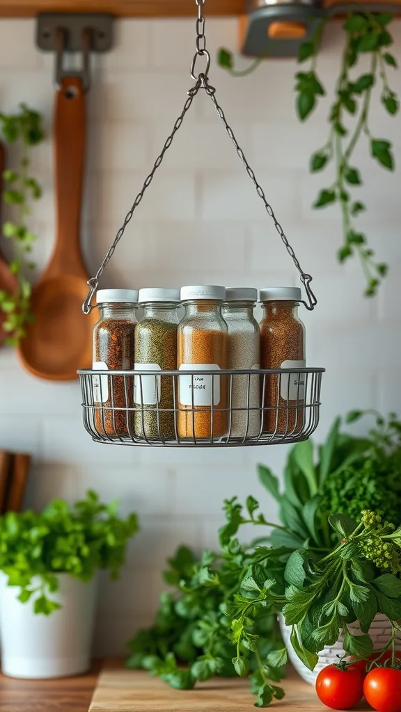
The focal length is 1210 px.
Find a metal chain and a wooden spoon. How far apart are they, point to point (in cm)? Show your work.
Metal chain: pixel (261, 195), depth ≈ 86.6 cm
Wooden spoon: pixel (66, 263), depth ≈ 120.1 cm
Difference across the image ≈ 17.9 cm
Depth difference = 120.1 - 86.6 = 33.5 cm
Straight-line distance = √(difference across the image² + depth difference²) = √(17.9² + 33.5²) = 38.0 cm
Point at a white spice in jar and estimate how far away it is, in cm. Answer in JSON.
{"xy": [244, 361], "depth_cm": 87.1}
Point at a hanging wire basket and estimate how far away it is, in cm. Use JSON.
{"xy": [201, 421], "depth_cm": 84.6}
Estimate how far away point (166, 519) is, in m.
1.224
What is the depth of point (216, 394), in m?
0.838
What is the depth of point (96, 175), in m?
1.225
